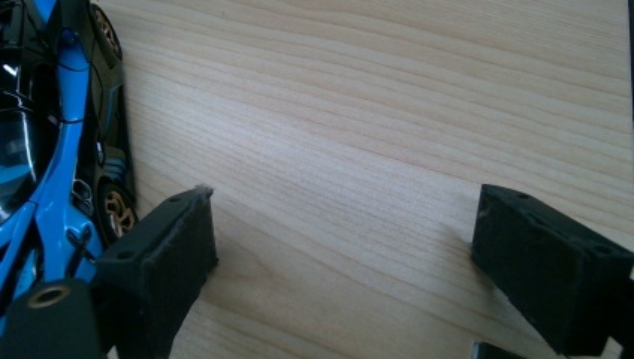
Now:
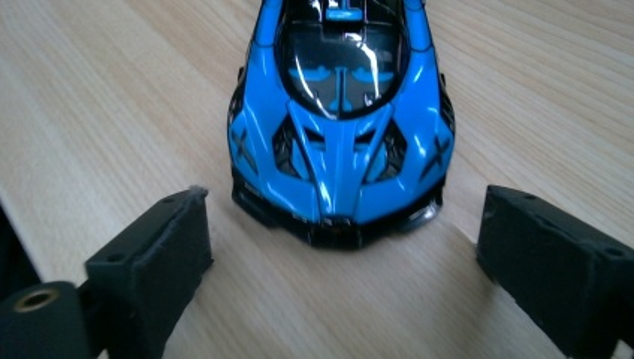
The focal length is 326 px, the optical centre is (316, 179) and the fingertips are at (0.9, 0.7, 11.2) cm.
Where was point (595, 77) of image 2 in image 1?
[311, 72]
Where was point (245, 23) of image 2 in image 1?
out of view
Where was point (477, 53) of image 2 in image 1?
[196, 80]
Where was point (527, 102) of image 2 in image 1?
[247, 119]
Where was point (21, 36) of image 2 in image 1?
out of view
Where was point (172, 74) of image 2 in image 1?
out of view
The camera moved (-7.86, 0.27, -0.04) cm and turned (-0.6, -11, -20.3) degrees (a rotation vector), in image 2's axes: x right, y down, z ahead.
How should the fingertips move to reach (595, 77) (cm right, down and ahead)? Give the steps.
In image 1: (311, 72)
Lens distortion: small
Corrected for the turn = (311, 72) rotated by (0.6, 11, 20.3) degrees = (413, 82)
Parallax in x = 413 - 595 = -182 px
Pixels from centre = 413 - 316 = 97 px
Depth = (focal length · move right - pixels from centre · move ahead) / parallax = (326 · (-7.86) - 97 · (-0.04)) / (-182) = (-2562.36 - (-3.88)) / (-182) = -2558.48 / (-182) = 14.1 cm
Right of the camera ≈ 12.2 cm
Down from the camera ≈ -4.5 cm
Offset = (right, down, depth) - fingertips = (12.2, -4.5, 14.1) - (0.9, 0.7, 11.2) = (11.3, -5.2, 2.9) cm
Between the fingers? no
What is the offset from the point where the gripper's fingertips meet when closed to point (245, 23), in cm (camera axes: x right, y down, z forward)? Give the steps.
In image 1: out of view, so can't triangulate
Estimated depth ≈ 15.3 cm
Right of the camera = (x - centre x) · depth / focal length = (245 - 316) · 15.3 / 326 = -3.3 cm
Down from the camera = (y - centre y) · depth / focal length = (23 - 179) · 15.3 / 326 = -7.3 cm
Offset = (right, down, depth) - fingertips = (-3.3, -7.3, 15.3) - (0.9, 0.7, 11.2) = (-4.2, -8.0, 4.1) cm
Between the fingers? no
